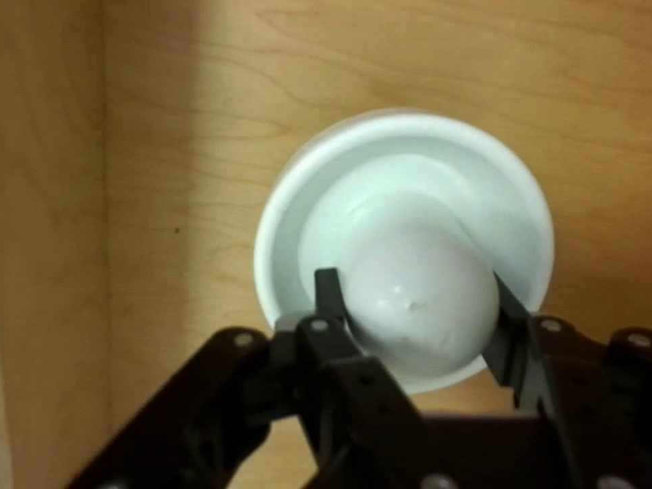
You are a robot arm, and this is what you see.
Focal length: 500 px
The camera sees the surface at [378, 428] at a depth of 8.3 centimeters.
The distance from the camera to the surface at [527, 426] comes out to 9.4 centimeters.
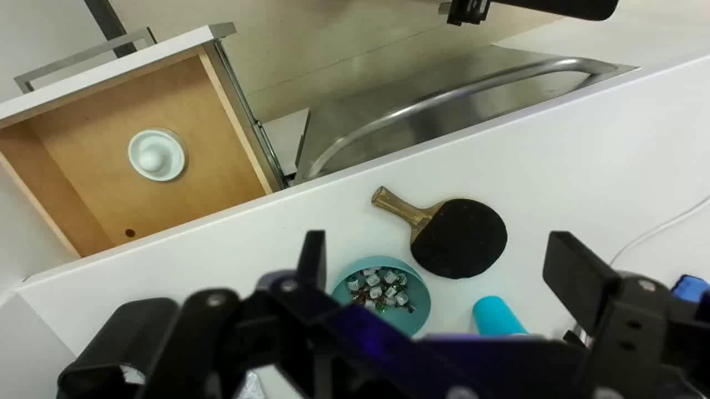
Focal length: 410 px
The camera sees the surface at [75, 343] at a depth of 74.7 centimeters.
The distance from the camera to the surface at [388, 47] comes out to 139.9 centimeters.
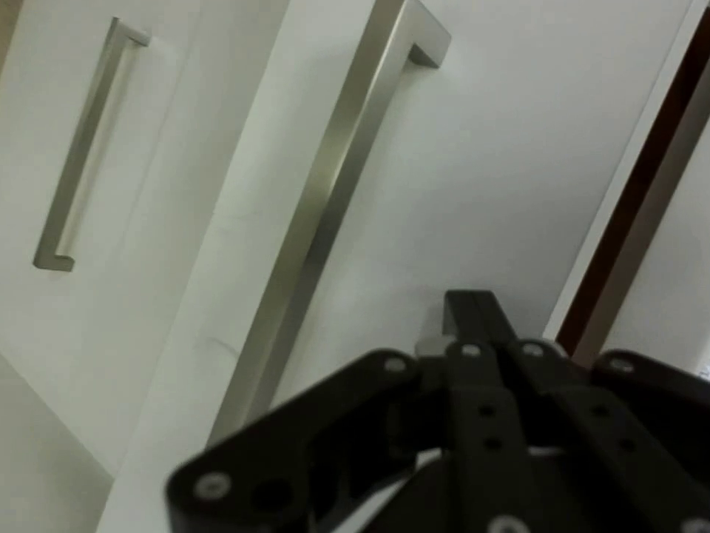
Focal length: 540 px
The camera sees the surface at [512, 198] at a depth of 17.3 centimeters.
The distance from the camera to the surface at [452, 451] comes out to 8.9 centimeters.
